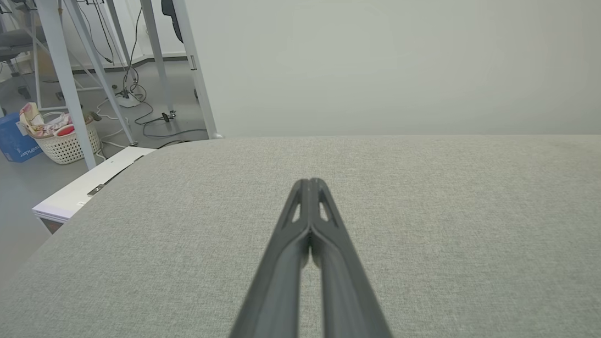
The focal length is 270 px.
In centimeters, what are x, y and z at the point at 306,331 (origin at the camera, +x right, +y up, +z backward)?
(0.5, -12.2, -20.0)

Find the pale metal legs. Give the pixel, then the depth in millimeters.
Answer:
(61, 62), 861 millimeters

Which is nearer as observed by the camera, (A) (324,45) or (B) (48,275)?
(B) (48,275)

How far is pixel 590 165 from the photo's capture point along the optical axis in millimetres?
341

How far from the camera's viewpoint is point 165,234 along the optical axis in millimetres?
293

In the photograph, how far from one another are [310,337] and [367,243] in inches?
3.93

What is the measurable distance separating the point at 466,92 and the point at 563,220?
41.0cm

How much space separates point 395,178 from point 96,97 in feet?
8.30

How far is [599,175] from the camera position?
321 mm

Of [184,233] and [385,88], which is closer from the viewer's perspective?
[184,233]

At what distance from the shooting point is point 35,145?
1.36m

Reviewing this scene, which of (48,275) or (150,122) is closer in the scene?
(48,275)

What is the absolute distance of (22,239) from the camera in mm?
903

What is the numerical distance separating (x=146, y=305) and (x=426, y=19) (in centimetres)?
64.6

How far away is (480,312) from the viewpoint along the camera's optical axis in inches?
7.84

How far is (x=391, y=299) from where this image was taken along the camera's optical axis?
213mm

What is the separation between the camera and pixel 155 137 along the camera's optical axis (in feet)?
4.70

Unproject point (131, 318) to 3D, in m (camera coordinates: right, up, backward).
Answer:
(-0.142, -0.125, -0.219)
